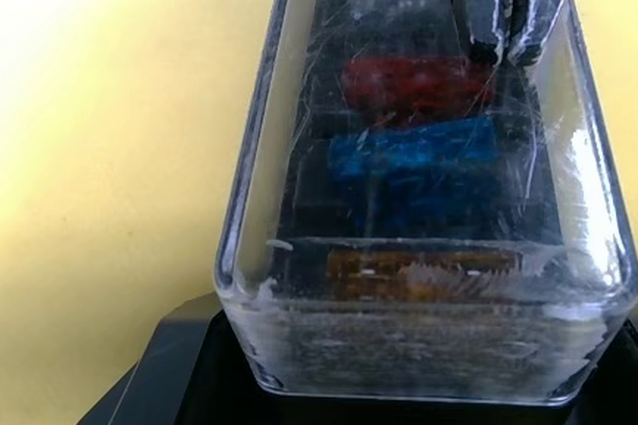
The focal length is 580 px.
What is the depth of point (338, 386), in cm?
6.7
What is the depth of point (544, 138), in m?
0.065
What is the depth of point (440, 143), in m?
0.066
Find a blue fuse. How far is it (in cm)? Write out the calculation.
Position in the image: (425, 181)
Edges: (338, 190), (497, 176)
Size in pixels = sqrt((497 - 338)**2 + (190 - 176)**2) = 160 px
Actual size ~ 1.7 cm
Depth = focal length * actual size / size in pixels = 580 * 1.7 / 160 = 6.2 cm
